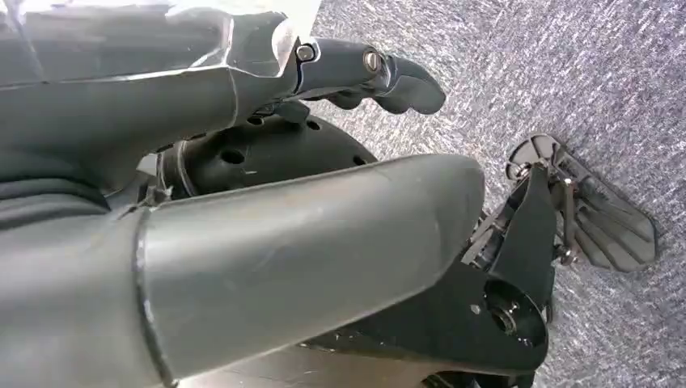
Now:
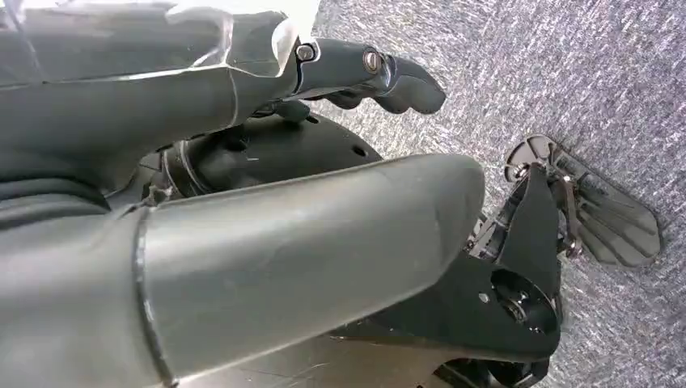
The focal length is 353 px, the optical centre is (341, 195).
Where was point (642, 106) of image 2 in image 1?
[651, 111]
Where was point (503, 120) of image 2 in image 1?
[508, 116]
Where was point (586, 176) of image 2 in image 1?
[587, 179]
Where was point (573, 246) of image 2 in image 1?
[568, 253]
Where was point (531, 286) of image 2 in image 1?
[523, 297]
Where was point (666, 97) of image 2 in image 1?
[676, 104]
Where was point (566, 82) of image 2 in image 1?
[576, 81]
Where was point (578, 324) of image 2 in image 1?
[567, 323]
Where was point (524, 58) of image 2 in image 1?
[535, 54]
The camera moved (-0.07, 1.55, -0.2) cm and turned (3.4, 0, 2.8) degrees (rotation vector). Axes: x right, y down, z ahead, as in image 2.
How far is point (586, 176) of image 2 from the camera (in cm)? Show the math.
Same point in image 1: (587, 179)
Lens distortion: small
Corrected for the turn = (587, 179) rotated by (-3.4, 0, -2.8) degrees = (586, 188)
Disparity in y = 188 - 176 = 12 px
Pixels from centre = 188 - 195 = -7 px
Depth = (focal length × move down - pixels from centre × move ahead) / disparity = (353 × 1.55 - (-7) × (-0.2)) / 12 = (547.15 - 1.4) / 12 = 545.75 / 12 = 45.5 cm
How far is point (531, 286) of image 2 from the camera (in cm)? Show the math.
Same point in image 1: (523, 297)
Lens distortion: small
Corrected for the turn = (523, 297) rotated by (-3.4, 0, -2.8) degrees = (532, 311)
Disparity in y = 311 - 286 = 25 px
Pixels from centre = 311 - 195 = 116 px
Depth = (focal length × move down - pixels from centre × move ahead) / disparity = (353 × 1.55 - 116 × (-0.2)) / 25 = (547.15 - (-23.2)) / 25 = 570.35 / 25 = 22.8 cm
